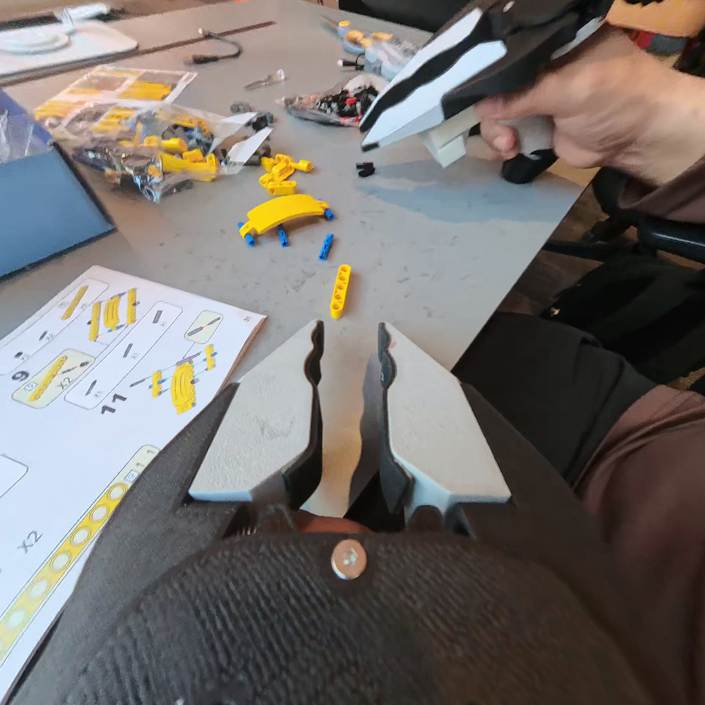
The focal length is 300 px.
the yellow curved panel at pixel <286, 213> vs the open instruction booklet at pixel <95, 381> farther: yellow curved panel
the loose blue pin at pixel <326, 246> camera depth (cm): 21
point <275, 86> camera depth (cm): 37
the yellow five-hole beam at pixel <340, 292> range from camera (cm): 18
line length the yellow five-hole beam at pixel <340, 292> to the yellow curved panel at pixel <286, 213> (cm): 8
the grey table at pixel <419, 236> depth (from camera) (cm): 23
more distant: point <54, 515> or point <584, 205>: point <584, 205>
